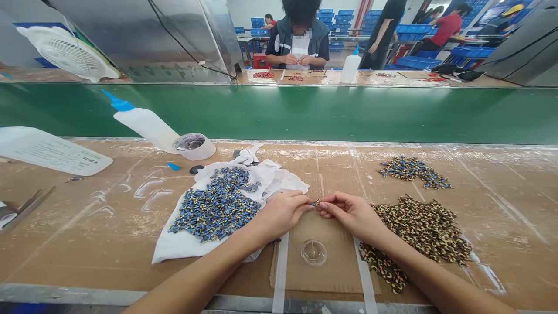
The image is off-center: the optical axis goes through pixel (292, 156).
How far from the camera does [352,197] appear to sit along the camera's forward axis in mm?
243

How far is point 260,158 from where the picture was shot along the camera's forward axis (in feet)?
1.274

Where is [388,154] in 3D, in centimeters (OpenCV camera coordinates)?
(27.8, -0.9, 40.2)

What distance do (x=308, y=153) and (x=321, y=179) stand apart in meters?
0.110

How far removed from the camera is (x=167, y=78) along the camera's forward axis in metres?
0.795

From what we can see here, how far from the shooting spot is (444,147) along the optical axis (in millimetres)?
432

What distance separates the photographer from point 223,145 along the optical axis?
1.403 feet

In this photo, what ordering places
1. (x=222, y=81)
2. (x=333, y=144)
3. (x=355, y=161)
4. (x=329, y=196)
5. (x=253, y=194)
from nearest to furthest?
1. (x=329, y=196)
2. (x=253, y=194)
3. (x=355, y=161)
4. (x=333, y=144)
5. (x=222, y=81)

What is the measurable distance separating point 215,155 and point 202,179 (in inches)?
4.07

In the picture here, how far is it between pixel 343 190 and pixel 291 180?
4.86 inches

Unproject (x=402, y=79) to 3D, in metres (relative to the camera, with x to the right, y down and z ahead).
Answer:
(0.700, -0.659, 0.882)

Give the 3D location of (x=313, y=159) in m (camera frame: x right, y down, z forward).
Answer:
(0.057, 0.012, 0.384)

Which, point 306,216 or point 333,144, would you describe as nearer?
point 306,216

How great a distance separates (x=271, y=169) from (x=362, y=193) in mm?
222

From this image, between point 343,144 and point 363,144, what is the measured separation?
6.5 centimetres

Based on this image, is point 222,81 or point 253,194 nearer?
point 253,194

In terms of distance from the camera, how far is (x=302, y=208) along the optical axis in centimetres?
25.9

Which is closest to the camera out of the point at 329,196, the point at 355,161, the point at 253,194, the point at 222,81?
the point at 329,196

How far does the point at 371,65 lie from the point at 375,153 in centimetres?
261.4

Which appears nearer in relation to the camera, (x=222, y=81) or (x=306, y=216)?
(x=306, y=216)

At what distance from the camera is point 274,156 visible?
39.2 centimetres

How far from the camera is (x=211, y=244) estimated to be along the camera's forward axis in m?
0.240

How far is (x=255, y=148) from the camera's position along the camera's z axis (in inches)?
16.27
